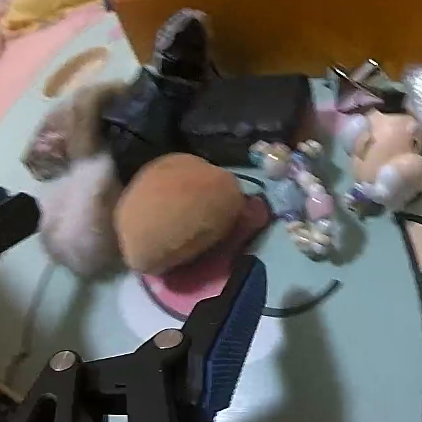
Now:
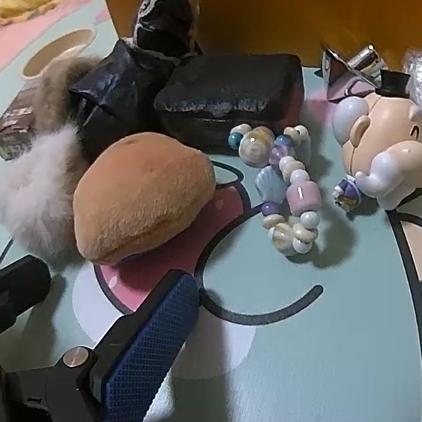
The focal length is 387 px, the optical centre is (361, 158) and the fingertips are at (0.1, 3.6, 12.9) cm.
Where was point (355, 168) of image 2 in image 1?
[363, 178]
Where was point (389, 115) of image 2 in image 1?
[390, 131]
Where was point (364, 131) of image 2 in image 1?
[369, 146]
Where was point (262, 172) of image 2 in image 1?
[283, 185]
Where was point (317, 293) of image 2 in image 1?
[336, 287]
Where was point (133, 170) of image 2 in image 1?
[173, 192]
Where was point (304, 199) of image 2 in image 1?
[321, 209]
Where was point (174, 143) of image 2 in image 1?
[203, 164]
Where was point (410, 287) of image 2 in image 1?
[414, 278]
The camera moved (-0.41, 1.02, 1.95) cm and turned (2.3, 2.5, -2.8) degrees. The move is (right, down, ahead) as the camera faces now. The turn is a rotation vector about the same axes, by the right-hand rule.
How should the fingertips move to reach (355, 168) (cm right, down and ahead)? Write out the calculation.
In image 1: (363, 178)
Lens distortion: small
Corrected for the turn = (363, 178) rotated by (-2.3, -2.5, 2.8) degrees = (345, 193)
Parallax in y = 193 - 168 = 25 px
Pixels from centre = 193 - 158 = 35 px
Depth = (focal length × move down - pixels from centre × move ahead) / parallax = (387 × 1.02 - 35 × 1.95) / 25 = (394.74 - 68.25) / 25 = 326.49 / 25 = 13.1 cm
Right of the camera = (x - centre x) × depth / focal length = (355 - 361) × 13.1 / 387 = -0.2 cm
Down from the camera = (y - centre y) × depth / focal length = (168 - 158) × 13.1 / 387 = 0.3 cm
From the fingertips = (right, down, depth) - fingertips = (-0.2, 0.3, 13.1) - (0.1, 3.6, 12.9) = (-0.3, -3.3, 0.2) cm
Would the fingertips close on that exact spot? no
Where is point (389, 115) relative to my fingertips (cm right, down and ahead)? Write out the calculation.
In image 1: (390, 131)
Lens distortion: small
Corrected for the turn = (390, 131) rotated by (-2.3, -2.5, 2.8) degrees = (374, 148)
Parallax in y = 148 - 115 = 33 px
Pixels from centre = 148 - 158 = -10 px
Depth = (focal length × move down - pixels from centre × move ahead) / parallax = (387 × 1.02 - (-10) × 1.95) / 33 = (394.74 - (-19.5)) / 33 = 414.24 / 33 = 12.6 cm
Right of the camera = (x - centre x) × depth / focal length = (389 - 361) × 12.6 / 387 = 0.9 cm
Down from the camera = (y - centre y) × depth / focal length = (115 - 158) × 12.6 / 387 = -1.4 cm
From the fingertips = (right, down, depth) - fingertips = (0.9, -1.4, 12.6) - (0.1, 3.6, 12.9) = (0.8, -5.0, -0.3) cm
Would the fingertips close on that exact spot? no
